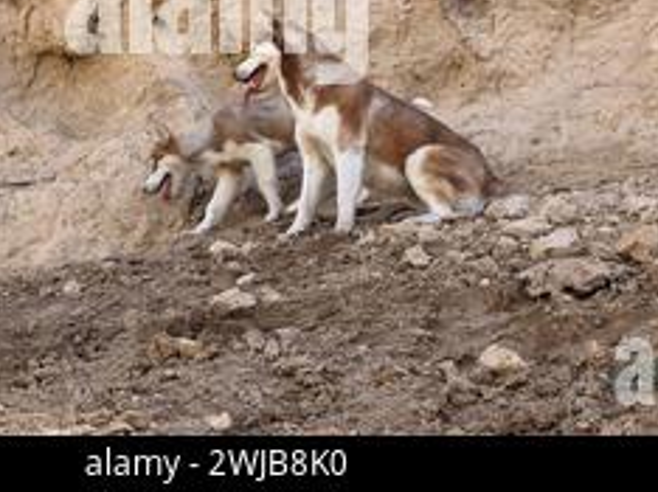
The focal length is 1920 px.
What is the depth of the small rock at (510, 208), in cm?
947.7
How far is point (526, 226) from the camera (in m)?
9.055
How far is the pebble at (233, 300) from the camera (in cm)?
868.8
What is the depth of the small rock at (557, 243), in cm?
872.7
